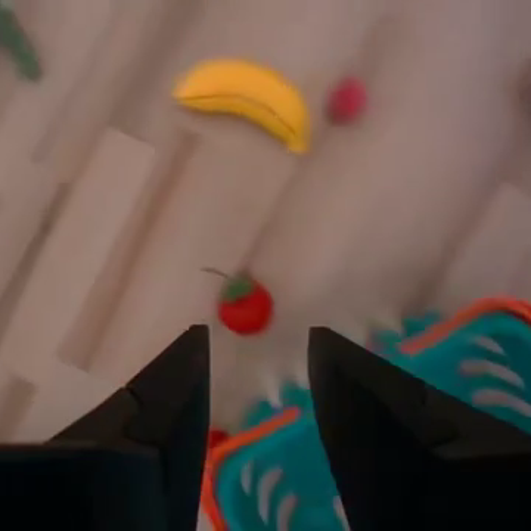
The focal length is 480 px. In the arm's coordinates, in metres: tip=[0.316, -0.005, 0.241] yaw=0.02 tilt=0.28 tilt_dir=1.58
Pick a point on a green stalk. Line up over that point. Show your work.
Green stalk: pixel (238, 288)
Where the gripper would land: (229, 272)
Gap right in the picture ~ 0.005 m
Gap up in the picture ~ -0.009 m
Picture right, in the arm's axes = (cos(yaw), sin(yaw)) = (cos(0.02), sin(0.02)) = (1.000, 0.020)
Picture up, in the arm's axes = (-sin(yaw), cos(yaw)) = (-0.020, 1.000)
Move = gap right * picture right + gap up * picture up = 0.005 * (1.000, 0.020) + (-0.009) * (-0.020, 1.000) = (0.005, -0.009) m
Target = tip + move = (0.316, -0.005) + (0.005, -0.009) = (0.321, -0.014) m
Length of the move = sqrt(0.005**2 + (-0.009)**2) = 0.010 m
Already lined up (within 0.02 m)? 0.010 < 0.02, so yes
